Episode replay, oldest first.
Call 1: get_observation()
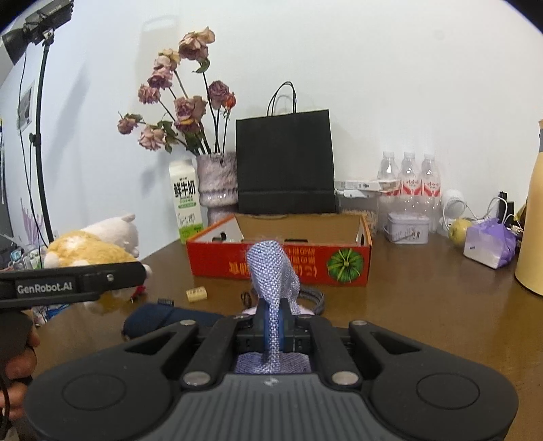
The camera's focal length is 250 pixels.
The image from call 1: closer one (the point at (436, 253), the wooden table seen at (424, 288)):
the wooden table seen at (424, 288)
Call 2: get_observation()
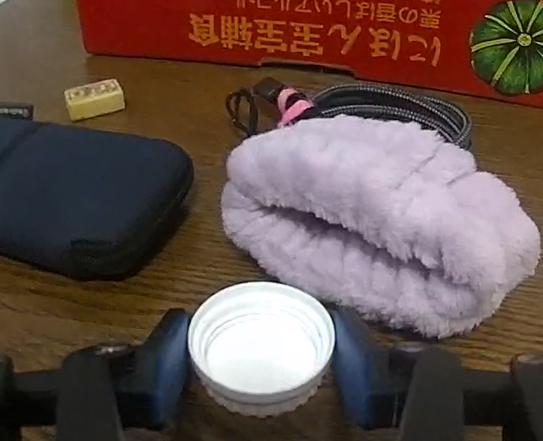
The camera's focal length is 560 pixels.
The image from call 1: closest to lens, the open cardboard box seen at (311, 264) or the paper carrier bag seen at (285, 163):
the open cardboard box
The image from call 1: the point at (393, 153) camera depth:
58.3 cm
